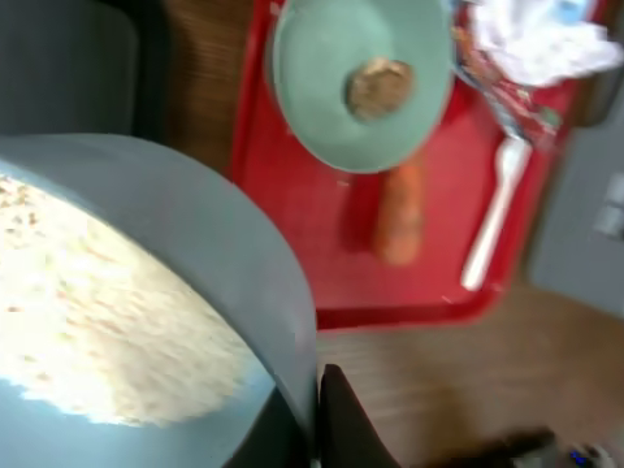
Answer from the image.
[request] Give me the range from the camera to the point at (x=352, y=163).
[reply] The point at (x=352, y=163) sits about 25.8 centimeters away.
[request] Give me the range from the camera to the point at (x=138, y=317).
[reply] The point at (x=138, y=317) sits about 12.8 centimeters away.
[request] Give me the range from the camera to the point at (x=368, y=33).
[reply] The point at (x=368, y=33) sits about 27.0 centimeters away.
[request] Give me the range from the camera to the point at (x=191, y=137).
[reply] The point at (x=191, y=137) sits about 24.9 centimeters away.
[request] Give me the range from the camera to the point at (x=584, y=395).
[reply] The point at (x=584, y=395) sits about 63.6 centimeters away.
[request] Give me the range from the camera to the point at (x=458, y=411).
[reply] The point at (x=458, y=411) sits about 47.8 centimeters away.
